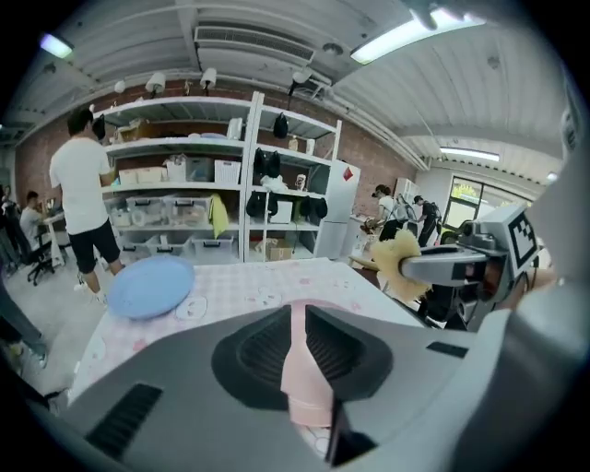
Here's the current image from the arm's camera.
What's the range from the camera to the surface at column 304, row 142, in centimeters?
189.2 cm
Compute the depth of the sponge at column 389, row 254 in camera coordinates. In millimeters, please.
156 mm
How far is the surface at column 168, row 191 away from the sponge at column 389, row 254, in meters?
1.891 m
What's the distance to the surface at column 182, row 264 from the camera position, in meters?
0.356 m
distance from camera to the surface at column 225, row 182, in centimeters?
121.8 cm
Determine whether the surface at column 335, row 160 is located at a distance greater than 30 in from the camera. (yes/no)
Yes
